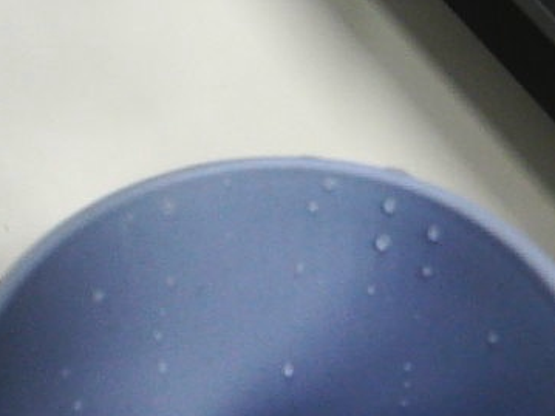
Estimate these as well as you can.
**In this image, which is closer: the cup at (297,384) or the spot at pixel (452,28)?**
cup at (297,384)

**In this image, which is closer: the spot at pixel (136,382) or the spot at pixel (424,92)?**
spot at pixel (136,382)

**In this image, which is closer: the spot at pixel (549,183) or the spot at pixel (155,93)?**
spot at pixel (549,183)

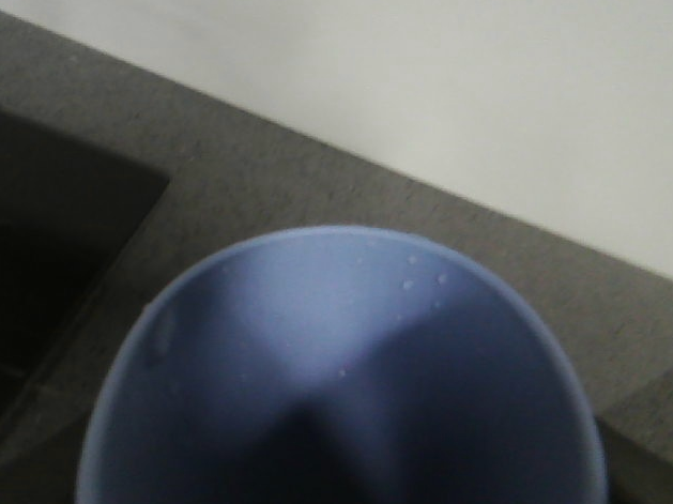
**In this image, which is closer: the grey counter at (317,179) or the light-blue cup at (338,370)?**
light-blue cup

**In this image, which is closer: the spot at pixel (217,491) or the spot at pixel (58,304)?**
spot at pixel (217,491)

